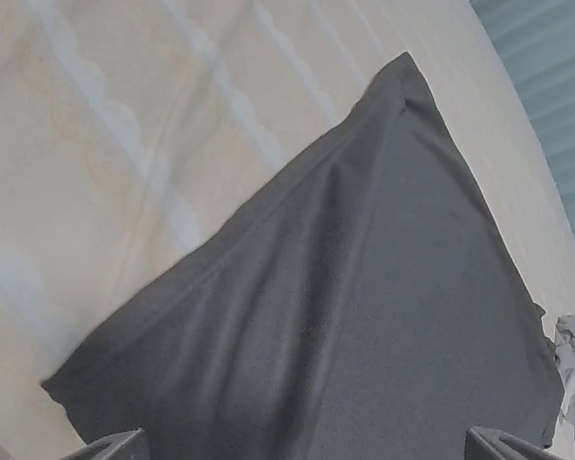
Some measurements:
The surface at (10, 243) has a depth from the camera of eleven centimetres.
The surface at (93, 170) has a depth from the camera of fourteen centimetres.
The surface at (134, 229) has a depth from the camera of fourteen centimetres.
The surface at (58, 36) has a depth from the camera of fourteen centimetres.
